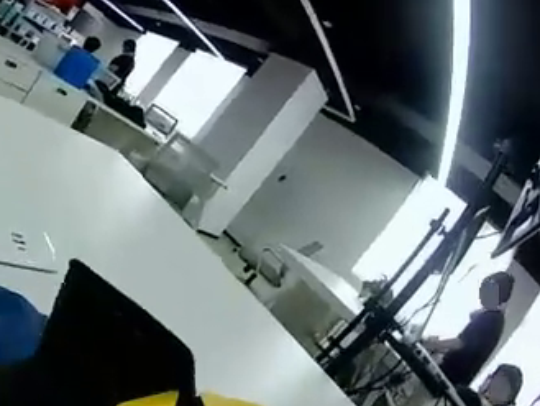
estimated depth of pixel x=322, y=211 - 4.80 m
pixel x=460, y=237 behind pixel x=50, y=232 (depth) - 0.45 m
pixel x=2, y=137 depth (from camera) - 0.40 m
depth at pixel x=443, y=79 - 2.89 m
pixel x=215, y=206 depth estimate - 4.14 m
pixel x=429, y=132 depth from viewpoint - 3.93 m
